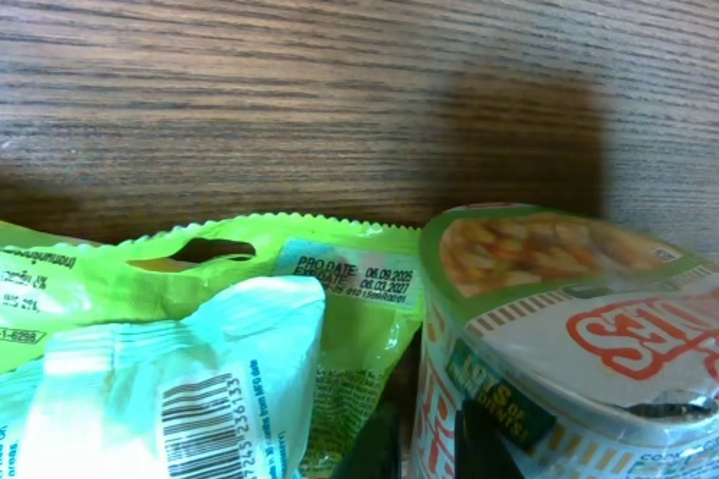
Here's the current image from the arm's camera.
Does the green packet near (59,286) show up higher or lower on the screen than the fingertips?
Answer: The green packet near (59,286) is higher in the photo.
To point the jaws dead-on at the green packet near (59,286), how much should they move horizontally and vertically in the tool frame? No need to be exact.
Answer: It's 7 centimeters left and 3 centimeters up in the gripper's frame.
